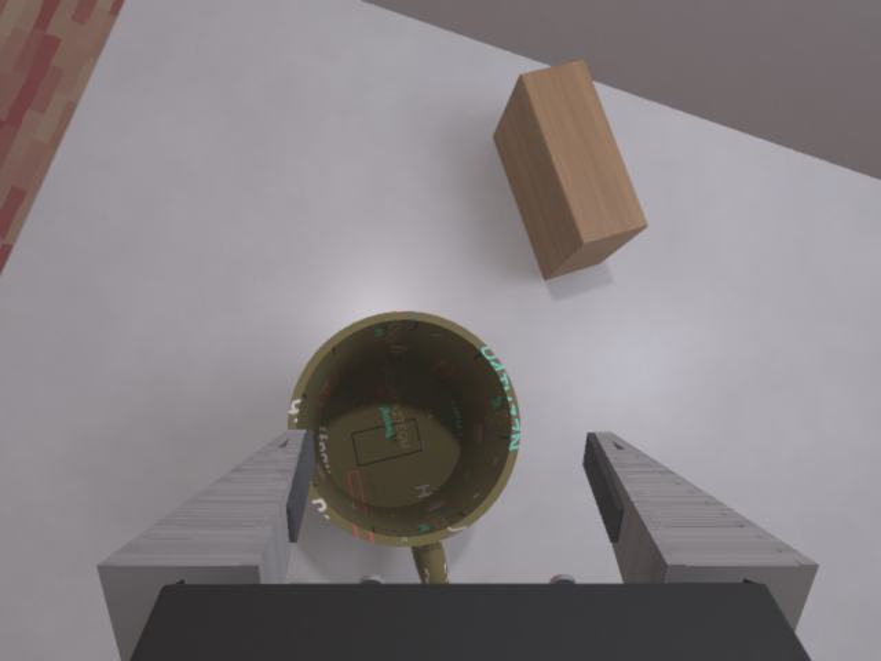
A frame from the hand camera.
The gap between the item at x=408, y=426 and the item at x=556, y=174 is 85mm.
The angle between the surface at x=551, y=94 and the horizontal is 0 deg.
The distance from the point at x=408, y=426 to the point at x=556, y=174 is 161mm.
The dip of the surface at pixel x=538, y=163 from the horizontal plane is 90 deg.
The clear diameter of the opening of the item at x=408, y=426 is 87mm.
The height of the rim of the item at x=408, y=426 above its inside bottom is 112mm.
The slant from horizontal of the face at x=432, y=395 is 0 deg.
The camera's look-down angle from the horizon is 77 deg.
